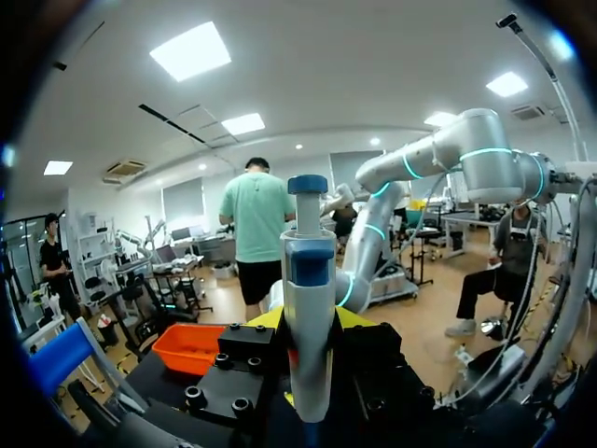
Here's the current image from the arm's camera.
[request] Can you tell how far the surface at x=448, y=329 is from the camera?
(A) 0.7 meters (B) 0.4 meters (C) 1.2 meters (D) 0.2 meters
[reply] C
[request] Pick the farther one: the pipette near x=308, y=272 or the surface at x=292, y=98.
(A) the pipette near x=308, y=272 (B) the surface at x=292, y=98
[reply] B
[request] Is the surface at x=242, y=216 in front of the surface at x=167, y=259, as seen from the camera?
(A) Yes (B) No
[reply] A
